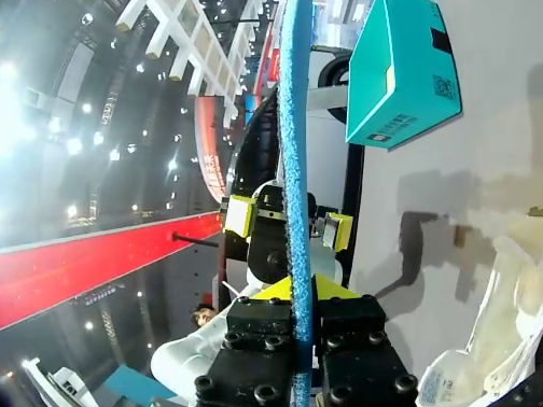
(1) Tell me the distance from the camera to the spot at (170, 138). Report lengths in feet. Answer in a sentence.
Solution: Along the camera's viewing axis, the spot at (170, 138) is 19.9 ft out.
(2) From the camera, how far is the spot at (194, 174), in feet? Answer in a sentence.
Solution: From the viewpoint of this photo, the spot at (194, 174) is 23.2 ft away.
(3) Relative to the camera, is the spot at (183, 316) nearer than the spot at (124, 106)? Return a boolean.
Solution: False
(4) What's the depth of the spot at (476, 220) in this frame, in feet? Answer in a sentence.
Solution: The image puts the spot at (476, 220) at a depth of 0.8 ft.
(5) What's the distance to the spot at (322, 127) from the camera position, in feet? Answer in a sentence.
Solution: From where the picture was taken, the spot at (322, 127) is about 8.4 ft away.
